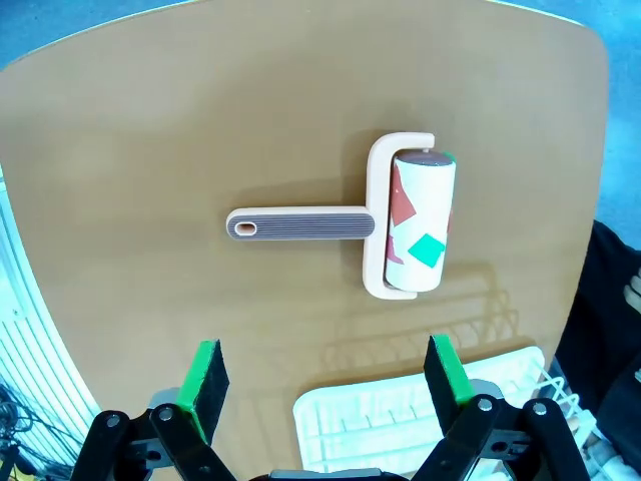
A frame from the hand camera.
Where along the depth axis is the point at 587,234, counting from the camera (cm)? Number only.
33.3
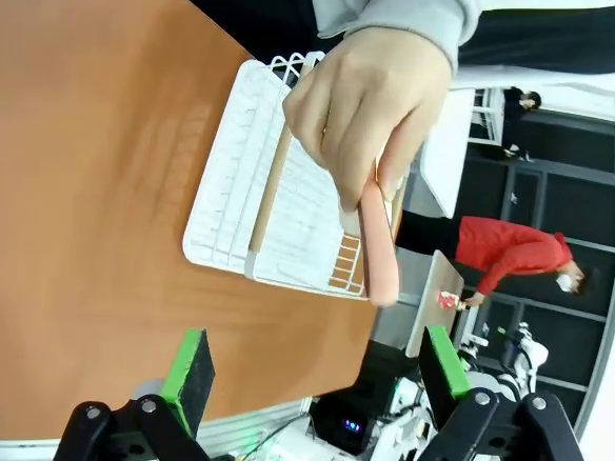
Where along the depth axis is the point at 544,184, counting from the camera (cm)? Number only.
444.9
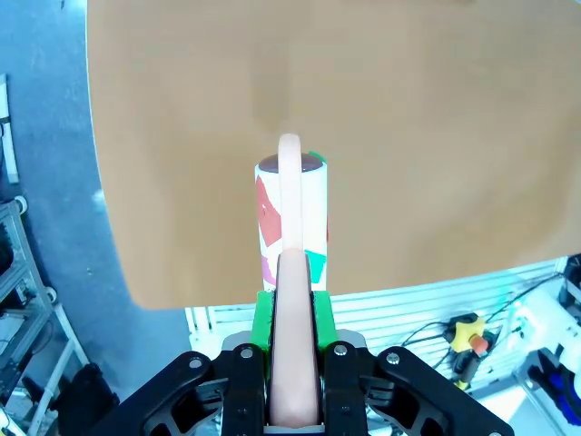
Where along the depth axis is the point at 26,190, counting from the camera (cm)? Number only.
112.0
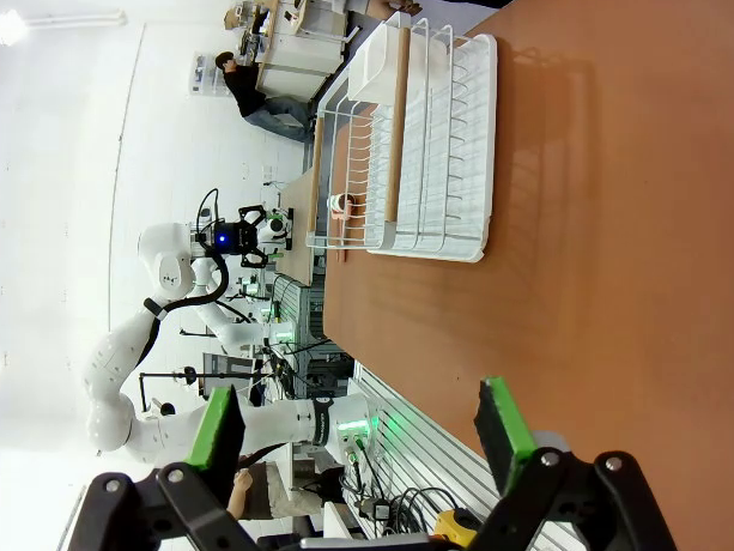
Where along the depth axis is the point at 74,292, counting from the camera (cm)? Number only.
339.5
